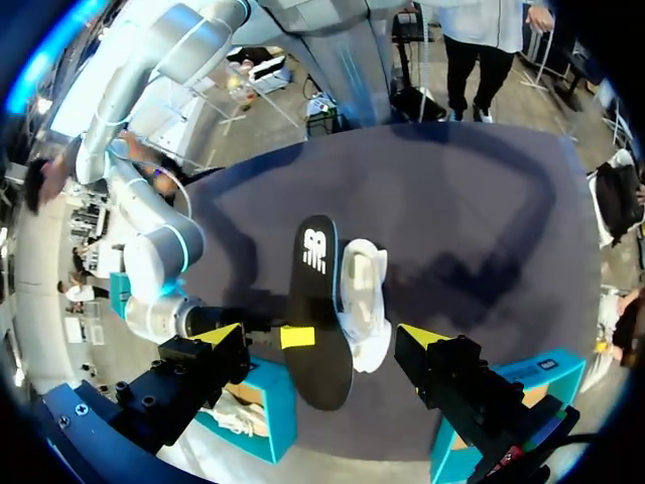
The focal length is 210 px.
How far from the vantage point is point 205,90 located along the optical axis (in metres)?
2.474

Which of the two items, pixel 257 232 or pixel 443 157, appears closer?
pixel 443 157

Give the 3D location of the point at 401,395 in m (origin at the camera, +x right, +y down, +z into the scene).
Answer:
(0.196, 0.361, 0.399)

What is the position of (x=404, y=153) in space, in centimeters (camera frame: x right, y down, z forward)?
(21.2, -23.6, 47.5)

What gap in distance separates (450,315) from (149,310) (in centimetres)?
59.3

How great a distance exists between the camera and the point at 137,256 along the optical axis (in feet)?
0.790

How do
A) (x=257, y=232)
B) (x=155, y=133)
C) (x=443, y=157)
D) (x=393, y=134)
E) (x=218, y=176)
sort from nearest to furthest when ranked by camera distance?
(x=443, y=157) < (x=393, y=134) < (x=257, y=232) < (x=218, y=176) < (x=155, y=133)

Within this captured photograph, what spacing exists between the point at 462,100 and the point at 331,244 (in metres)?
1.493

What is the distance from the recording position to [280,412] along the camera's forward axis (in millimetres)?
418

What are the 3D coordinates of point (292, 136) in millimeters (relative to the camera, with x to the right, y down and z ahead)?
(-233, -915, 1593)

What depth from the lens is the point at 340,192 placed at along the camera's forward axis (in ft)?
1.726

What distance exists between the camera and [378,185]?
0.492 metres

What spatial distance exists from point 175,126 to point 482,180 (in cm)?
368.7

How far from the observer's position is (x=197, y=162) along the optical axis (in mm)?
2090

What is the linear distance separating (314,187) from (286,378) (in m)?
0.511

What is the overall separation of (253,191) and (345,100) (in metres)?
0.552

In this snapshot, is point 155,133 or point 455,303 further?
point 155,133

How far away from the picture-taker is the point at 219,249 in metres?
0.659

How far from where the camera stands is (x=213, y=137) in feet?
6.729

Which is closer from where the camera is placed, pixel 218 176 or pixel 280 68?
pixel 218 176

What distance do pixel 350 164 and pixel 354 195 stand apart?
0.288ft

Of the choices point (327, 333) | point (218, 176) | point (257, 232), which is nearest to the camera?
point (327, 333)

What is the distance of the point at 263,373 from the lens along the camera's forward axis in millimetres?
456
